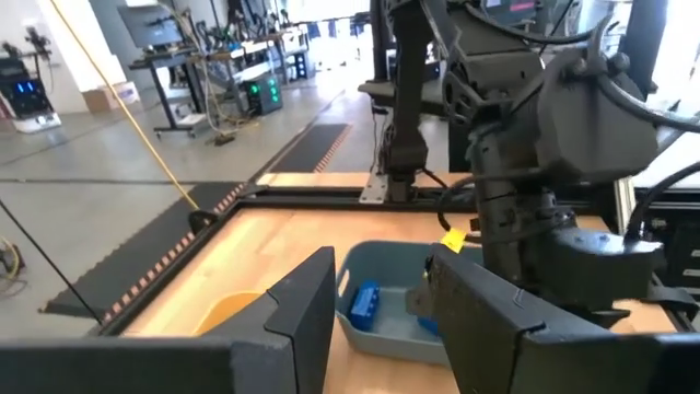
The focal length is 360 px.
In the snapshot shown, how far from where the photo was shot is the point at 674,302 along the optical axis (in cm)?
44.8

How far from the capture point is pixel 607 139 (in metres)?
0.193

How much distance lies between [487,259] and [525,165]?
0.077 m

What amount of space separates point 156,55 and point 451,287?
4.759 m

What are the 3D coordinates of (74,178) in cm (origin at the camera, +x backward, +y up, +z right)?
(-351.4, 21.4, -278.9)

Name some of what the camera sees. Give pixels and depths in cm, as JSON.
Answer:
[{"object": "blue block", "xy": [362, 304], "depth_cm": 46.0}]

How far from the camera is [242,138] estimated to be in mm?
4082

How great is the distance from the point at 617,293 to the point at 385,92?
0.925 meters

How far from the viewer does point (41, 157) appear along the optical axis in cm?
424.8

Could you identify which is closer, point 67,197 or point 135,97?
point 67,197

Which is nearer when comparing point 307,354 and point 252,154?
point 307,354

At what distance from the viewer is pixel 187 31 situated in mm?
4168

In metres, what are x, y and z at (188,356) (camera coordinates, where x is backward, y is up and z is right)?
(-0.035, -0.016, -0.016)

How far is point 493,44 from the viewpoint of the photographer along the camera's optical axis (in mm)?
304

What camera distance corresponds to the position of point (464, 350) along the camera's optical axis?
80mm

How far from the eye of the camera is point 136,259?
2186 millimetres

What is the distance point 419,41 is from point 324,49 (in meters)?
5.527

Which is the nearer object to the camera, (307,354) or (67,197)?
(307,354)
